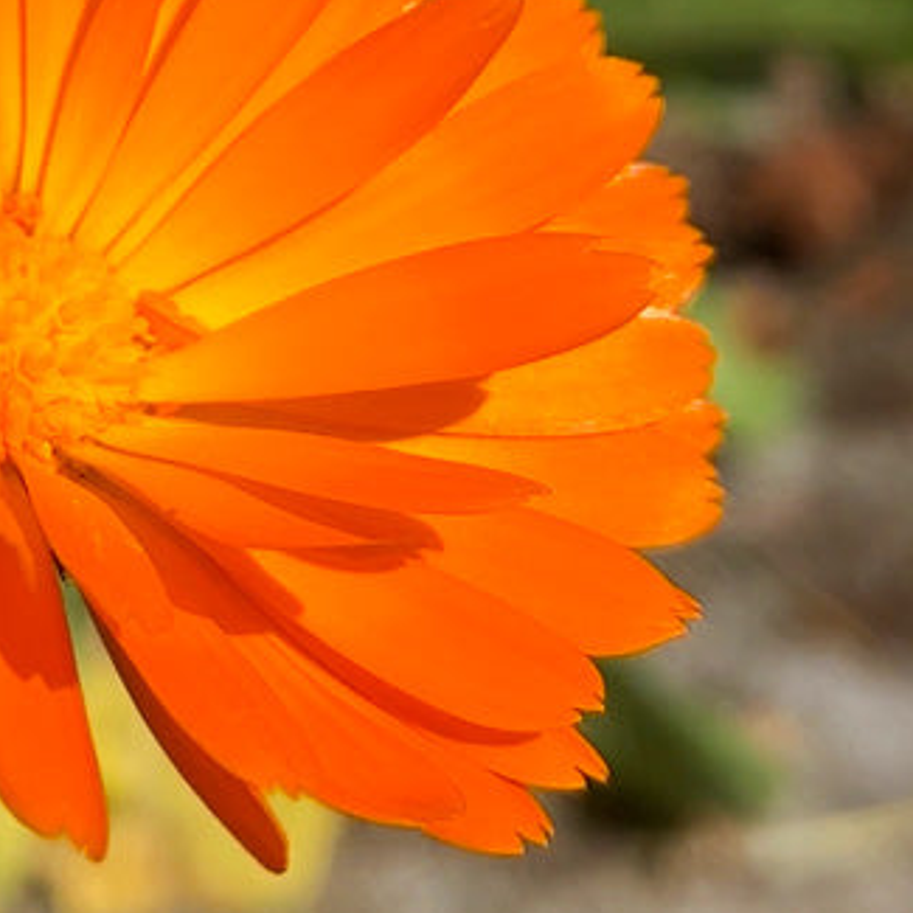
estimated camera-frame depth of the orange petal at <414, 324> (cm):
21.3
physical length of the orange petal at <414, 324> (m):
0.025
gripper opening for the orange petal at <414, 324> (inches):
0.2
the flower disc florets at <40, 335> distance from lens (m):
0.223
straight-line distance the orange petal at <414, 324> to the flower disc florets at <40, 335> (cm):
2.2
